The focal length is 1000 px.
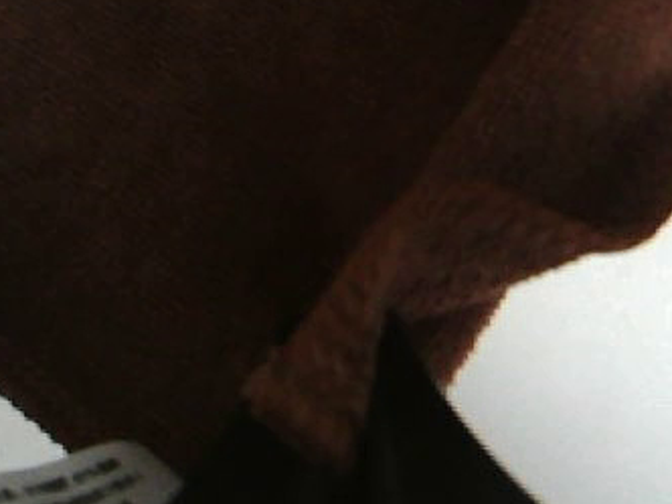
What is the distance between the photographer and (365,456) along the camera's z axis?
0.091 meters

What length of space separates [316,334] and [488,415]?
0.358ft

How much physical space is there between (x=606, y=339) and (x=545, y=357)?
0.50 inches

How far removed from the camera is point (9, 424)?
0.205 m

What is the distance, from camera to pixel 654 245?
200 mm

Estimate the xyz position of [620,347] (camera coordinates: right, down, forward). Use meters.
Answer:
(0.058, 0.019, 0.208)

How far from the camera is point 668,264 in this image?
202 millimetres

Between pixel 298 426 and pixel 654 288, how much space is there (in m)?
0.130

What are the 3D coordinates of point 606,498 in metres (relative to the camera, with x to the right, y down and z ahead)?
(0.057, 0.051, 0.221)

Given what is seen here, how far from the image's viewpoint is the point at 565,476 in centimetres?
21.8

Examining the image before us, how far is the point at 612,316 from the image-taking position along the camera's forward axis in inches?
8.09

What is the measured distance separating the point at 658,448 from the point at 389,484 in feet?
0.491

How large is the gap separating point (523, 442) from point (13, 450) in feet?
0.339

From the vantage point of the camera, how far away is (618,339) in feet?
0.681

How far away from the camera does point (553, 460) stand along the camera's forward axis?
217mm

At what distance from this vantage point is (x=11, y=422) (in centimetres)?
20.5

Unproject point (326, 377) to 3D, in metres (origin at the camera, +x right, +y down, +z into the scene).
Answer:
(-0.001, 0.012, 0.101)
